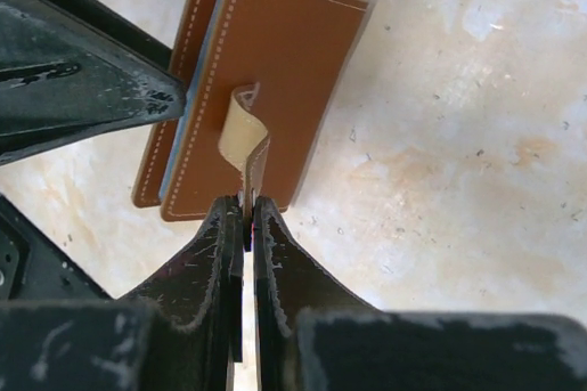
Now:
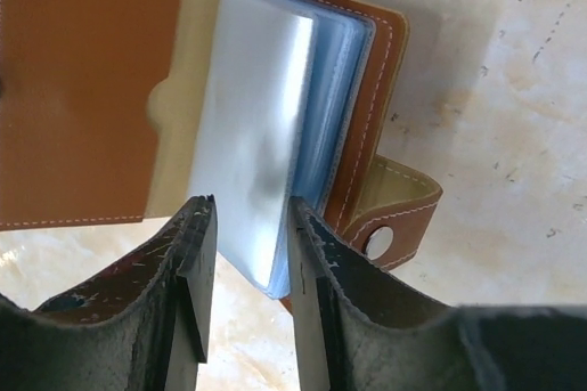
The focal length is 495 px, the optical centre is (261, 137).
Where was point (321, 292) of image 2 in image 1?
on the gripper
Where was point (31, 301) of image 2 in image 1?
[100, 271]
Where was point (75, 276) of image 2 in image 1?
[151, 252]
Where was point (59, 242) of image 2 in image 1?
[142, 219]
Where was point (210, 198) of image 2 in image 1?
moved
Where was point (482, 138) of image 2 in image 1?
[555, 180]
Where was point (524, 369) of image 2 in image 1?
on the gripper
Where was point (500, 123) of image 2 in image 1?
[573, 170]
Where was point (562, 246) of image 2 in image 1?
out of view
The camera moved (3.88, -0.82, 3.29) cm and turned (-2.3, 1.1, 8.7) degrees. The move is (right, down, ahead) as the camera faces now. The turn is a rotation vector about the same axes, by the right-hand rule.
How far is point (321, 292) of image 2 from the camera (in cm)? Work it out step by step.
Same point in image 1: it moves with the camera, so can't triangulate
Depth by eye ≈ 7.8 cm
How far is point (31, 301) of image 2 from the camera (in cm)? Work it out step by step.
Same point in image 1: (100, 271)
Lens distortion: small
Without the rotation = (100, 271) rotated by (2.3, -1.1, -8.7) degrees = (112, 274)
Disparity in x = 112 - 31 = 81 px
Pixels from centre = 112 - 261 = -149 px
Depth = (focal length * move right - pixels from centre * move ahead) / disparity = (495 * 3.88 - (-149) * 3.29) / 81 = (1920.6 - (-490.21)) / 81 = 2410.81 / 81 = 29.8 cm
